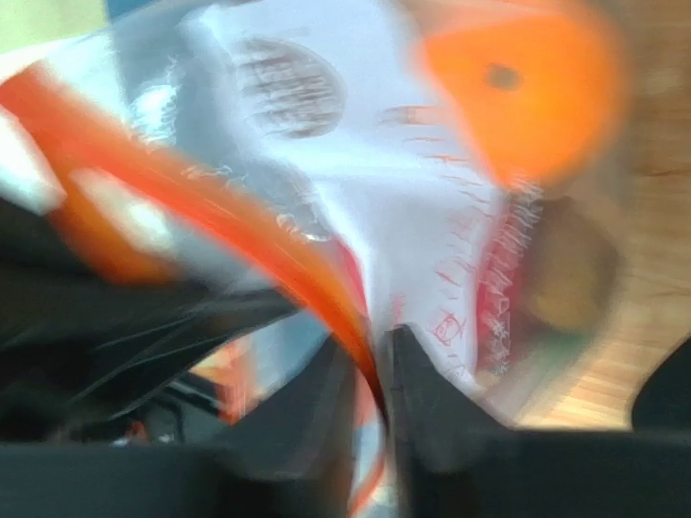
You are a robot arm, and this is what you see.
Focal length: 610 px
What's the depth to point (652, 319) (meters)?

0.332 m.

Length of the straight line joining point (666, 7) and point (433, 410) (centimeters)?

It comes to 27.9 cm.

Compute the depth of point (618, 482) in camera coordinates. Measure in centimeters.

Maybe 3.2 cm.

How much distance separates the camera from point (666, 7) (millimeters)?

283 mm.

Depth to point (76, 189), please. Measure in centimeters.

Approximately 17.7 cm.

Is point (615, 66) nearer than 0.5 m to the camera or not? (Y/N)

Y

